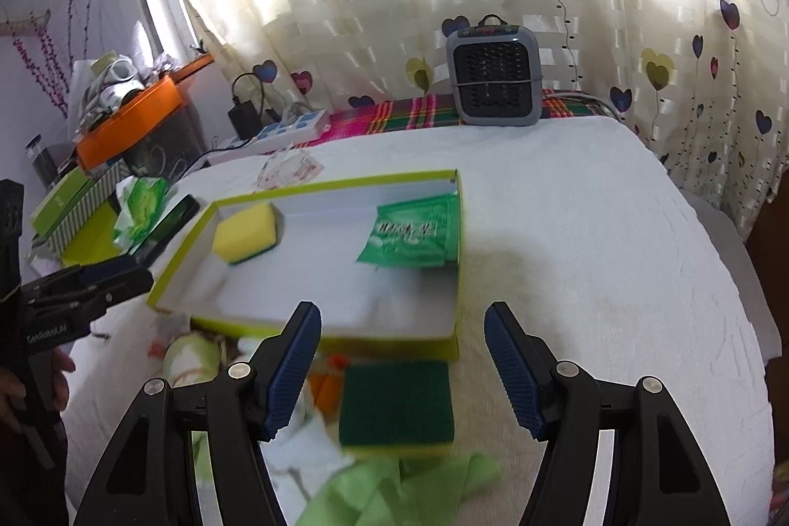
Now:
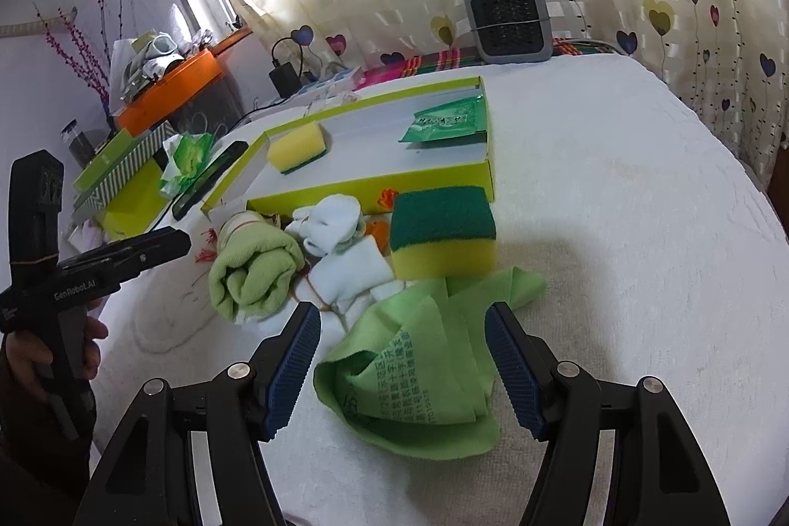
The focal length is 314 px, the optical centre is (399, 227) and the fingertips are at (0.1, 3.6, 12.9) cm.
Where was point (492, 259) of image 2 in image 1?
[448, 451]
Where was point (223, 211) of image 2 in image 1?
[167, 321]
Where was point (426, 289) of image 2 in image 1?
[379, 469]
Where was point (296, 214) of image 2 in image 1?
[242, 346]
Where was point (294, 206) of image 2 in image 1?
[239, 334]
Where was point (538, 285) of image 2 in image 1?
[493, 475]
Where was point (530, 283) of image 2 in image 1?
[485, 473]
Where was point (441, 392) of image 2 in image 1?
out of view
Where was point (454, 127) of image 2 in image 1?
[420, 247]
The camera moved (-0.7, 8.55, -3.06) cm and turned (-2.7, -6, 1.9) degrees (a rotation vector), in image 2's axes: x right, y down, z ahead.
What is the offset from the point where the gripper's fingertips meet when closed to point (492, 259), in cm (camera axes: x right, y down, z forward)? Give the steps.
Match in image 1: (448, 451)
Lens distortion: too large to triangulate
Depth ≈ 15.3 cm
Right of the camera ≈ 4.7 cm
Down from the camera ≈ 1.6 cm
From the fingertips = (right, down, depth) - fingertips = (4.7, 1.6, 15.3) - (0.1, 3.6, 12.9) = (4.6, -2.0, 2.4) cm
Would closing now pinch that exact spot? no
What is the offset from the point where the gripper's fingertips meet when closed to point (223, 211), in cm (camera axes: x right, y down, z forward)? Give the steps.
Match in image 1: (167, 321)
Lens distortion: too large to triangulate
Depth ≈ 24.5 cm
Right of the camera ≈ -15.5 cm
Down from the camera ≈ -1.5 cm
From the fingertips = (right, down, depth) - fingertips = (-15.5, -1.5, 24.5) - (0.1, 3.6, 12.9) = (-15.6, -5.1, 11.6) cm
Would closing now pinch that exact spot? no
